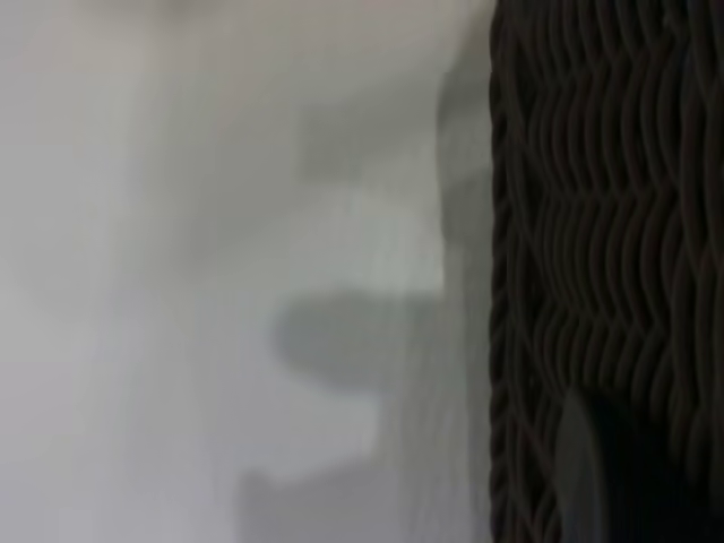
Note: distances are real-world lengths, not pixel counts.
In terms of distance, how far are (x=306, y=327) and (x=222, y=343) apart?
0.029 metres

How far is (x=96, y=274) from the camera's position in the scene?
241 millimetres

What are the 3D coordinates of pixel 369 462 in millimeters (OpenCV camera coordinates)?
(0, 61, 232)

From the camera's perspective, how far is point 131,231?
0.241 metres

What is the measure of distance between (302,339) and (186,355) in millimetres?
41

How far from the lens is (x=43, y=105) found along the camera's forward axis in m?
0.244

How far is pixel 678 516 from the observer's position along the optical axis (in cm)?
8.7

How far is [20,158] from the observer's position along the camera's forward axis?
0.244 metres

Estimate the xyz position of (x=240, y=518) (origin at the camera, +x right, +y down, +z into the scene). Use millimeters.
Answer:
(-44, 81, 235)

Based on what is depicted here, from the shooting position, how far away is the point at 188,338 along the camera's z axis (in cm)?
23.9

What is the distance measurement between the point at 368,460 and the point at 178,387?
0.070 metres

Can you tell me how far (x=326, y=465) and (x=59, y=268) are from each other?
0.114 m

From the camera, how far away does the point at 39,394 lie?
24.0 cm

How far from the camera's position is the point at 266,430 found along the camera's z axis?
235 mm

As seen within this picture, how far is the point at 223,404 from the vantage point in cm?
23.7

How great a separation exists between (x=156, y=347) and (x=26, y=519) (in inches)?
2.87

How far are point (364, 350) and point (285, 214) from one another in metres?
0.054

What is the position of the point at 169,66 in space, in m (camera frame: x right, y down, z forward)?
(-0.070, -0.074, 0.243)
